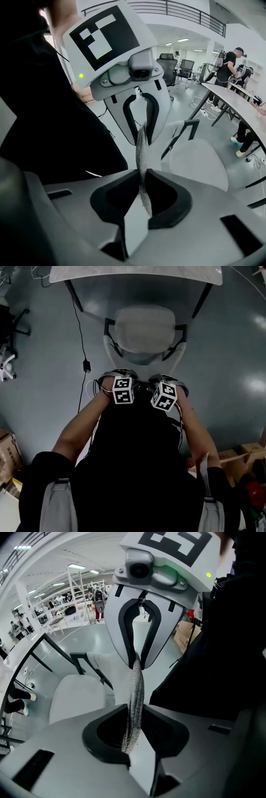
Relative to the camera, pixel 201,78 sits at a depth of 2.21 m.
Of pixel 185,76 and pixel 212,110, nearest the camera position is pixel 212,110.
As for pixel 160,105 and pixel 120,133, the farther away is pixel 120,133.
